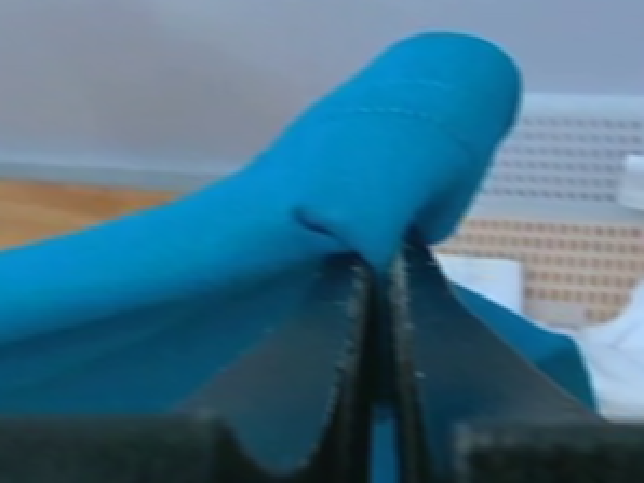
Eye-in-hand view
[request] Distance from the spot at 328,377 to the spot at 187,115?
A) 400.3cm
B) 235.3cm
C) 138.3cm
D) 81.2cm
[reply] D)
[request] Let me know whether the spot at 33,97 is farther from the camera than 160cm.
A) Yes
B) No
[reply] B)
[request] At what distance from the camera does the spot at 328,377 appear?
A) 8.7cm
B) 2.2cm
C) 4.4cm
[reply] A)
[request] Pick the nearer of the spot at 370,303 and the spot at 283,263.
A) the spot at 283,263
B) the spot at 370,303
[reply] B)
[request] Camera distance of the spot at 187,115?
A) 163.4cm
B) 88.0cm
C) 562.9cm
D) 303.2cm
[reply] B)
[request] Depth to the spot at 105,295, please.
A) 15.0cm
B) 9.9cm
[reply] A)
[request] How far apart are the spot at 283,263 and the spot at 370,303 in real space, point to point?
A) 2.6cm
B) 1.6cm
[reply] A)
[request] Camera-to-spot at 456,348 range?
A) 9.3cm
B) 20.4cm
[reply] A)
